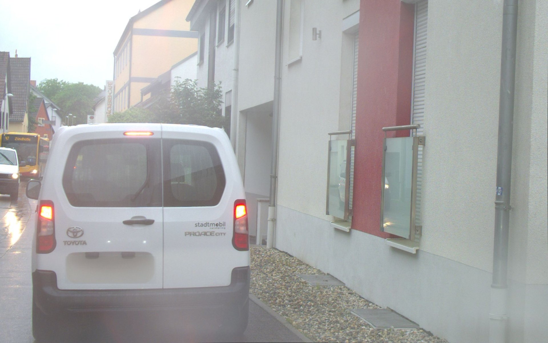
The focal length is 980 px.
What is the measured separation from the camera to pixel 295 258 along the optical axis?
14934 millimetres

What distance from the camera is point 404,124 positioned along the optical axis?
386 inches

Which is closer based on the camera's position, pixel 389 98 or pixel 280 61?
pixel 389 98

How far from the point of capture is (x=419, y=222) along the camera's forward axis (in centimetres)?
879

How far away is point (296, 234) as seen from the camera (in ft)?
51.0

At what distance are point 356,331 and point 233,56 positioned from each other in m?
17.3

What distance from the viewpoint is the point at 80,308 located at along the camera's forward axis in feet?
24.3

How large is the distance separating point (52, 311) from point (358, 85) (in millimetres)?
5989

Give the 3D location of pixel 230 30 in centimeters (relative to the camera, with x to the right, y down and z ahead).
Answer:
(-118, -387, 2772)

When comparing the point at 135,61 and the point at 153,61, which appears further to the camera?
the point at 135,61

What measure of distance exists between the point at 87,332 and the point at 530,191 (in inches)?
136

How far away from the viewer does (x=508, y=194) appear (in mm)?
6776

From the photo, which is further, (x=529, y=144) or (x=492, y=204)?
(x=492, y=204)

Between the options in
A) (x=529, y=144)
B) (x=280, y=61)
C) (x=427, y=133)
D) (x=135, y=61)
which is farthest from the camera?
(x=135, y=61)

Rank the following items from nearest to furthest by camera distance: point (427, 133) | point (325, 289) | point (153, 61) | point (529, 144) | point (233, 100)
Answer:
point (529, 144), point (427, 133), point (325, 289), point (233, 100), point (153, 61)

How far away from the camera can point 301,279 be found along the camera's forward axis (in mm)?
12433

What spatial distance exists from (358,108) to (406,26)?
259 cm

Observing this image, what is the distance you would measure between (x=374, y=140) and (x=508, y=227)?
14.1 feet

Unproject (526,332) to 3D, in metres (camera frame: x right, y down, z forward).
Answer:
(1.75, 1.12, 6.72)

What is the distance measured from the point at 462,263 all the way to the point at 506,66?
1726mm

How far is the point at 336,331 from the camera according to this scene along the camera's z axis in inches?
355

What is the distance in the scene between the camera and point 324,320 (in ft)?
31.5

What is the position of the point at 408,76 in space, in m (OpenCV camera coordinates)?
(1.37, -0.91, 9.79)
